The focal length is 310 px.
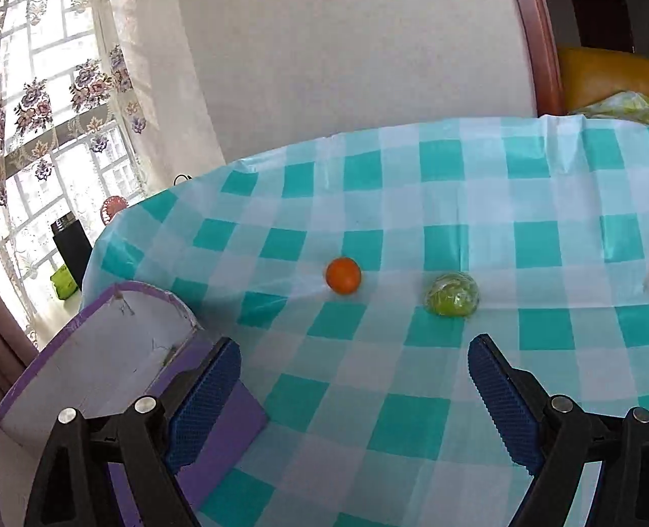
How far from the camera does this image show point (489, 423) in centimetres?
19.3

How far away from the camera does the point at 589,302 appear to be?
0.237 metres

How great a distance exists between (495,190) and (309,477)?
0.362 metres

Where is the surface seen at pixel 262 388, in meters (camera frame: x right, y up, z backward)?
(-0.067, -0.129, -0.302)

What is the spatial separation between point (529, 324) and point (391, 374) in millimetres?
145

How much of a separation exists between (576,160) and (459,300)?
23.9 centimetres

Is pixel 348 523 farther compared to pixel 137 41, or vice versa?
pixel 137 41

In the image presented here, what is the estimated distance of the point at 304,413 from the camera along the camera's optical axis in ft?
0.858

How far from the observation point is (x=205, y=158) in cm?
85.4

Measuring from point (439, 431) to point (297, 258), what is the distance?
290mm

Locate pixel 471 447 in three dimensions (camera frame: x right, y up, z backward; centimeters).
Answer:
(10.5, -13.8, -18.3)

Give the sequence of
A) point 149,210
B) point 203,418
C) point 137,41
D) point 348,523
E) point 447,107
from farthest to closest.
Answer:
point 137,41 > point 447,107 > point 149,210 > point 348,523 > point 203,418

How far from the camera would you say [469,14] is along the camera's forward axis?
1.573 ft

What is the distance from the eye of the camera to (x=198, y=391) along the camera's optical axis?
0.272 ft

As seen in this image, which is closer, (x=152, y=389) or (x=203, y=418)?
(x=203, y=418)

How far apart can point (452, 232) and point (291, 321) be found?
0.225 metres

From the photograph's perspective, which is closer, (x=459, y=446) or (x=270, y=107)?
(x=459, y=446)

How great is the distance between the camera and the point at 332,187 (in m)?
0.447

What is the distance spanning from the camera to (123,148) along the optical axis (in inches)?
42.58

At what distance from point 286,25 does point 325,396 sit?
0.937 meters

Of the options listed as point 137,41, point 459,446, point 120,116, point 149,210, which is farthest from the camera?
point 120,116

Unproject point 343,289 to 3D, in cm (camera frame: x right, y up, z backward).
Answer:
(2.3, -3.2, -37.7)

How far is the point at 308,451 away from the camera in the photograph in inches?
8.87
